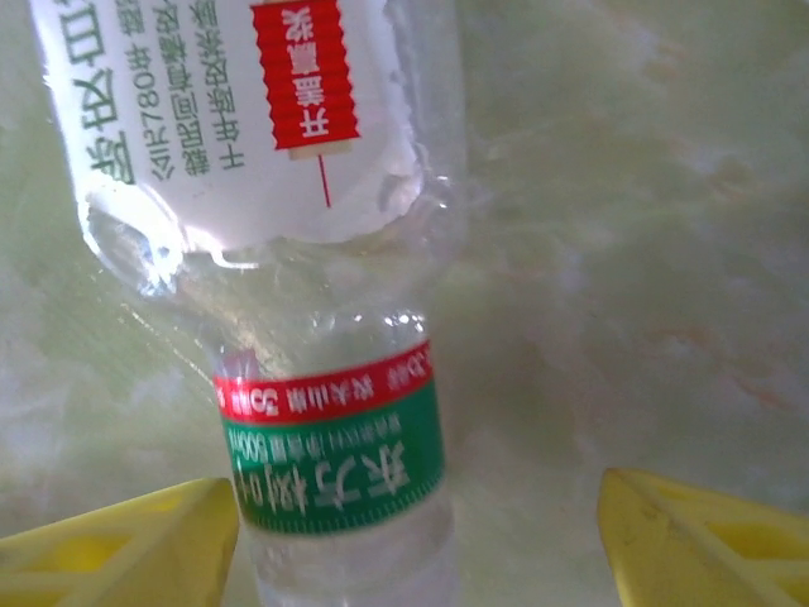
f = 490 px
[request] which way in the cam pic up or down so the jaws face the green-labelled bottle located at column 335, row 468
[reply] up
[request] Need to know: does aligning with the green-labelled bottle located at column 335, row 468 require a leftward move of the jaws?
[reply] yes
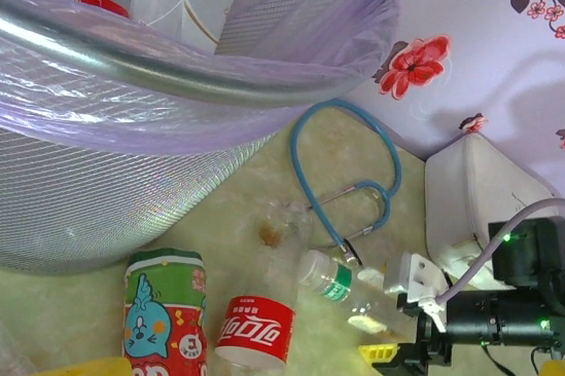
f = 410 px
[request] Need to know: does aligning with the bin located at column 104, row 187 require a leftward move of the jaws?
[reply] yes
